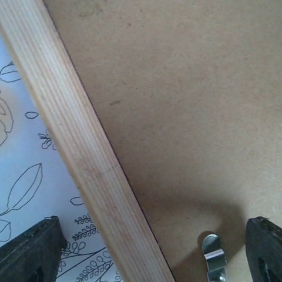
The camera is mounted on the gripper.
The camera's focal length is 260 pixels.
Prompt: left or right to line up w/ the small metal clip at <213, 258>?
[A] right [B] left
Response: A

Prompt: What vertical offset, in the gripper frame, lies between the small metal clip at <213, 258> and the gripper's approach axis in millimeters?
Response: 12 millimeters down

